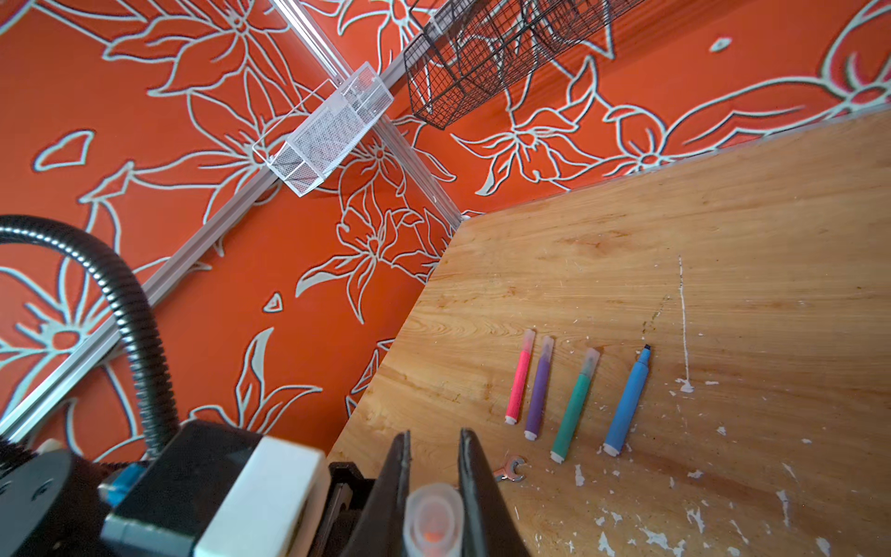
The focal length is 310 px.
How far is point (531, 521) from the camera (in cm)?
33.4
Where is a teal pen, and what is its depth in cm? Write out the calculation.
Position in the image: (580, 393)
Edge pixels: (555, 461), (595, 350)
Size in the image = sqrt((595 - 555)^2 + (461 - 350)^2) = 118 px
True size: about 13.4 cm
Depth = focal length * true size / size in the image = 310 * 13.4 / 118 = 35.2 cm
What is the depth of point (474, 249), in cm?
76.6
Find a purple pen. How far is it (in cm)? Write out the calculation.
Position in the image: (539, 391)
Edge pixels: (530, 440), (549, 337)
Size in the image = sqrt((549 - 530)^2 + (440 - 337)^2) = 105 px
True size: about 13.4 cm
Depth = focal length * true size / size in the image = 310 * 13.4 / 105 = 39.6 cm
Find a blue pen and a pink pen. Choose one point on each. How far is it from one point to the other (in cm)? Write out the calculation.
Blue pen: pixel (626, 409), depth: about 33.1 cm
Pink pen: pixel (512, 416), depth: about 41.2 cm
Difference across the image: about 11.1 cm
Depth difference = 41.2 - 33.1 = 8.1 cm
Distance = sqrt(difference across the image^2 + depth difference^2) = sqrt(11.1^2 + 8.1^2) = 13.7 cm
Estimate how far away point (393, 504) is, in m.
0.07
